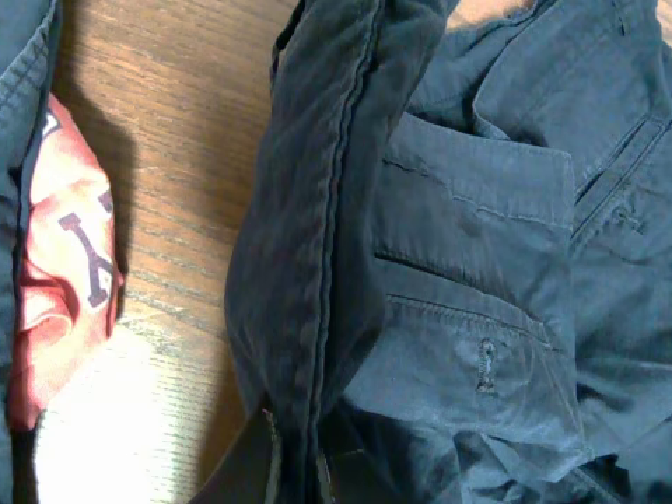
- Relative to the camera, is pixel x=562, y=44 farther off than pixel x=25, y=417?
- yep
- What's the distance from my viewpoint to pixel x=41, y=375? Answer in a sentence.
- The distance from the camera to pixel x=41, y=375 comes out to 183 mm.
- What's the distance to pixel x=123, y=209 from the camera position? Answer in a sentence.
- Looking through the camera, pixel x=123, y=209 is about 218 mm away.
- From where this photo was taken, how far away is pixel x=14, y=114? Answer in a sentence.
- Measured from the camera, pixel x=14, y=114 is 161 mm away.
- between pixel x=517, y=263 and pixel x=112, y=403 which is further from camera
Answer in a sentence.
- Of pixel x=517, y=263 and pixel x=112, y=403, the more remote from the camera is pixel x=517, y=263.
